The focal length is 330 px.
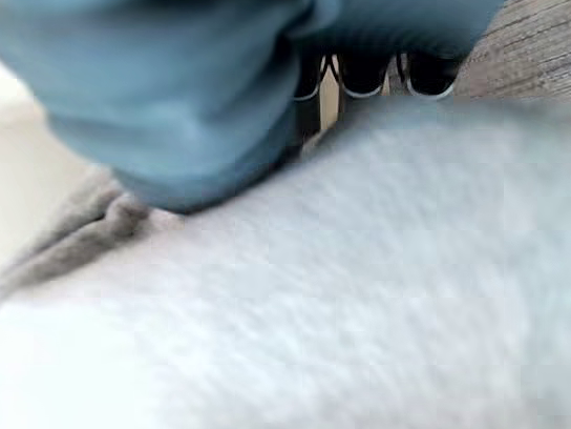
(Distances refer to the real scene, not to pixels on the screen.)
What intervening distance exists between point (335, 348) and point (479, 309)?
28 mm

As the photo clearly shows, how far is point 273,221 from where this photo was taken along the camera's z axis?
70mm

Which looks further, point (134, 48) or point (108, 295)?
point (108, 295)

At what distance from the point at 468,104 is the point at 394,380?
6.3cm

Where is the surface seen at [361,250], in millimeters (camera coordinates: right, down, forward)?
(15, 7, 67)

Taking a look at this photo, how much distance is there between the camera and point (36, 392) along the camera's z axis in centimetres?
6.7

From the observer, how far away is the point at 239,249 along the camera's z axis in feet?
0.23

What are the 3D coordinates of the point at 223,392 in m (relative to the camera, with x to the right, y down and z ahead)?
(-0.011, 0.032, 0.059)

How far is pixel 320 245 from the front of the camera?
0.07 metres

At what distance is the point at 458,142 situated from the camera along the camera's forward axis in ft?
0.24

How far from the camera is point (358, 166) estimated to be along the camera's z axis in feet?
0.24

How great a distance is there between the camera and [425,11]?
0.217ft

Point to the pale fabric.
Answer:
(386, 308)

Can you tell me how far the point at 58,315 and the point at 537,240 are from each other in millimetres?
97

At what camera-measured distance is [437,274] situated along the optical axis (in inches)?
2.52

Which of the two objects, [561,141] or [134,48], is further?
[561,141]

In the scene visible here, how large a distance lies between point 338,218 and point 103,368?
0.181 feet
